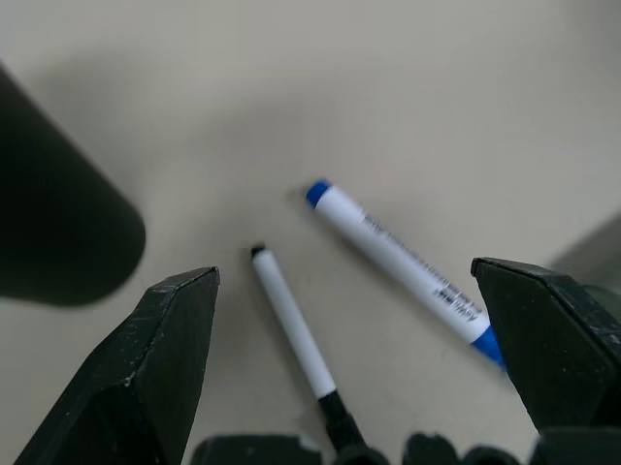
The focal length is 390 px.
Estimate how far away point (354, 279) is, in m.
0.175
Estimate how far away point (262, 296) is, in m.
0.173
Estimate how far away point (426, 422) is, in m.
0.151
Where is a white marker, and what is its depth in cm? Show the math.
Pixel: (331, 202)
Endpoints: (403, 283), (422, 260)
Size in pixels = √((422 − 403)² + (283 − 260)²) = 30 px
Real size ≈ 1.3 cm
Distance = focal length × real size / size in pixels = 390 × 1.3 / 30 = 16.9 cm
